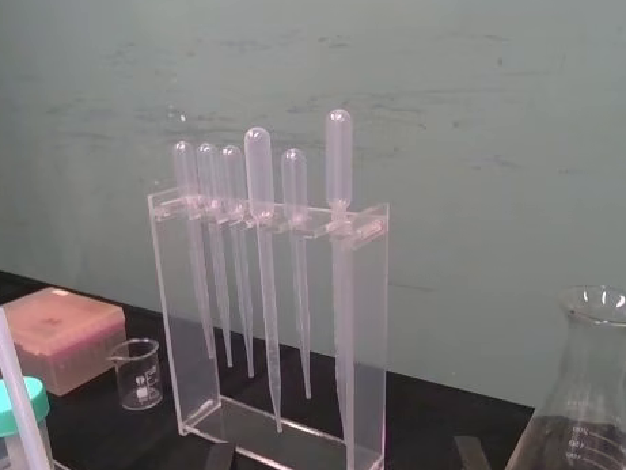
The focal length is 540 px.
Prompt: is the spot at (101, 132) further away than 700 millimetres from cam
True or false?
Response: True

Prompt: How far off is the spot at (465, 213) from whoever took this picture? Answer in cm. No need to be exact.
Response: The spot at (465, 213) sits about 68 centimetres away.

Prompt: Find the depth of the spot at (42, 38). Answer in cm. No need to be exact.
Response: The spot at (42, 38) sits about 100 centimetres away.

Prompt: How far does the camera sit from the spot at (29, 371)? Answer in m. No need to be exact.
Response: The spot at (29, 371) sits about 0.46 metres away.

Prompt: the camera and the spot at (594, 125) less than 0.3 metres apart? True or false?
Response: False

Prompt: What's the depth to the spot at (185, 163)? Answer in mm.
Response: Somewhere near 348 millimetres.

